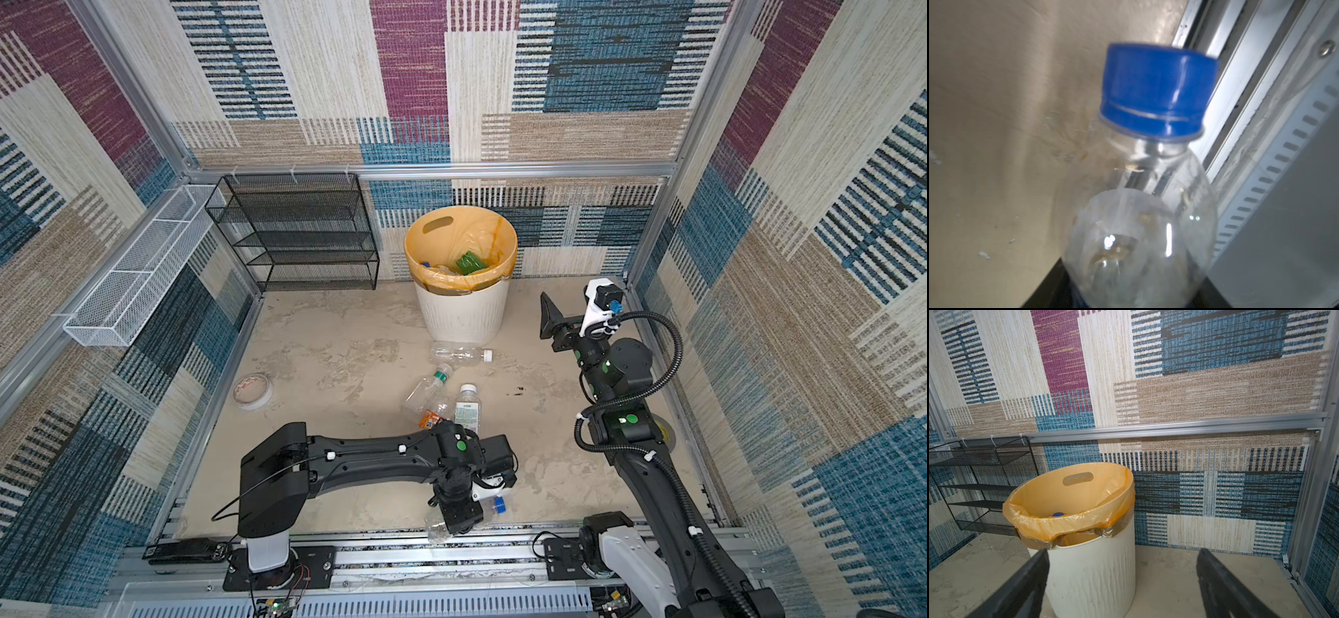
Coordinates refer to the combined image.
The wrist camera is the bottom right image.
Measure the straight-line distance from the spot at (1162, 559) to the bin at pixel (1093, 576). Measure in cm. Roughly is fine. The estimated distance from the bin at pixel (1093, 576) to the spot at (1162, 559) is 30 cm.
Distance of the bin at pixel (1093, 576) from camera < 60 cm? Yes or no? yes
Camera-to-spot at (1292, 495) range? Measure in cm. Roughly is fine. The spot at (1292, 495) lies at roughly 49 cm from the camera.
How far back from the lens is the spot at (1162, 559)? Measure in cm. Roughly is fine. Relative to the camera, the spot at (1162, 559) sits at a depth of 55 cm.
